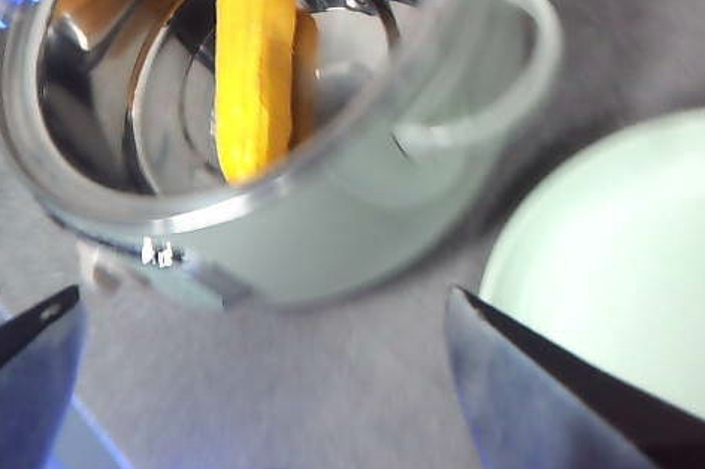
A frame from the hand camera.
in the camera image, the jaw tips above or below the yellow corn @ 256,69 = Below.
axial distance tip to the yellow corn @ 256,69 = 20.8 centimeters.
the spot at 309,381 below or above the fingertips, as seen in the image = Below.
